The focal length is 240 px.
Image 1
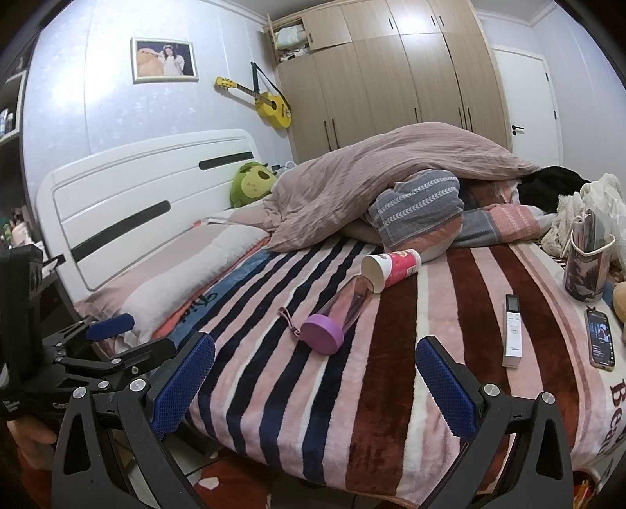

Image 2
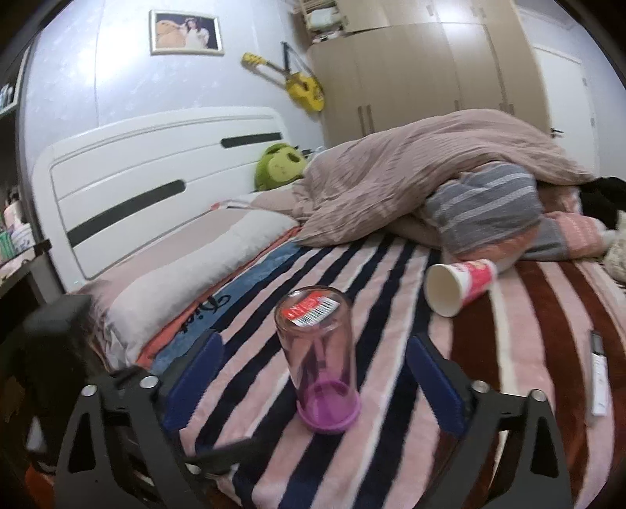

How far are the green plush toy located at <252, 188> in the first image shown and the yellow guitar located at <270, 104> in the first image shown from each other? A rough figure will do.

Between the green plush toy located at <252, 188> in the first image shown and the yellow guitar located at <270, 104> in the first image shown, the distance is 106 cm.

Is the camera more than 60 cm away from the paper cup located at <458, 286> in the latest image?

no

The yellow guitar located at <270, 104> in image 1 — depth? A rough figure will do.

From the lens, the yellow guitar located at <270, 104> in image 1 is about 173 cm away.

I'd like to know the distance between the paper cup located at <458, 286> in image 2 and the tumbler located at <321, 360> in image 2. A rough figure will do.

The real-world distance between the paper cup located at <458, 286> in image 2 and the tumbler located at <321, 360> in image 2 is approximately 23 cm.

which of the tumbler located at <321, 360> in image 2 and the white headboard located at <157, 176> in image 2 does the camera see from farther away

As for the tumbler located at <321, 360> in image 2 and the white headboard located at <157, 176> in image 2, the farther away is the white headboard.

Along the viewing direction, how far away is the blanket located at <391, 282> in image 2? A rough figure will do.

The blanket located at <391, 282> in image 2 appears at a camera distance of 44 cm.

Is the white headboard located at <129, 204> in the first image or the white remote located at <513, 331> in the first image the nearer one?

Comparing the white headboard located at <129, 204> in the first image with the white remote located at <513, 331> in the first image, the nearer to the camera is the white remote.

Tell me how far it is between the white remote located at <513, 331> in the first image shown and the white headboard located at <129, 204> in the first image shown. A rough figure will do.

A straight line from the white remote located at <513, 331> in the first image shown to the white headboard located at <129, 204> in the first image shown would be 124 cm long.

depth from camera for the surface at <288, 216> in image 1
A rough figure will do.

The surface at <288, 216> in image 1 has a depth from the camera of 91 cm.

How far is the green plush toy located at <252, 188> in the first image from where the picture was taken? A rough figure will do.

Looking through the camera, the green plush toy located at <252, 188> in the first image is about 130 cm away.

